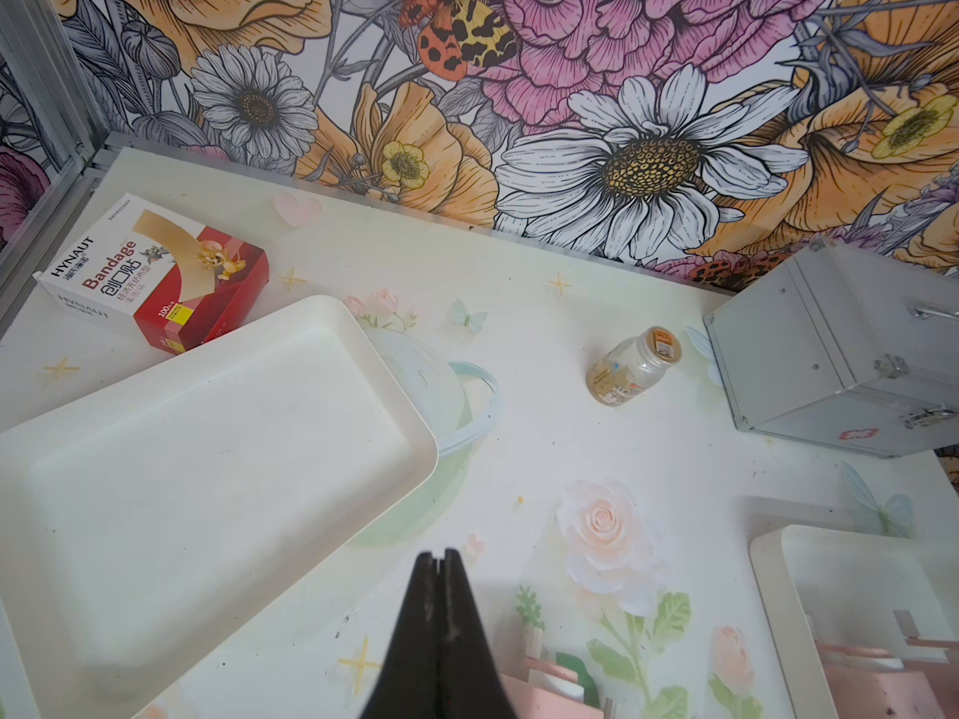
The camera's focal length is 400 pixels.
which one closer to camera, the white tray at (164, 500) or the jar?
white tray
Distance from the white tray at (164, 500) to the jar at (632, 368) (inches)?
16.7
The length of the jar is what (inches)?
4.0
